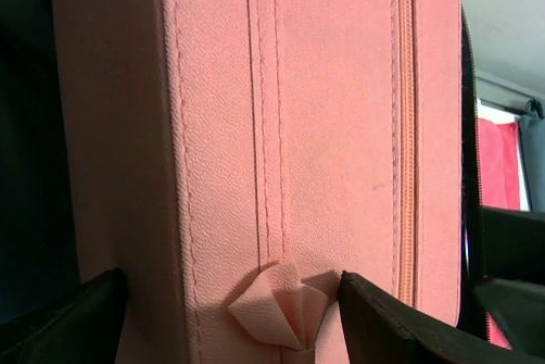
Do you need to move left to be aligned with the pink case at (281, 130)?
[A] No
[B] Yes
A
What is the remaining forward travel for the fingers to reach the pink case at (281, 130)?
[A] 0.012 meters
[B] 0.121 meters
[C] 0.026 meters
[D] 0.056 meters
C
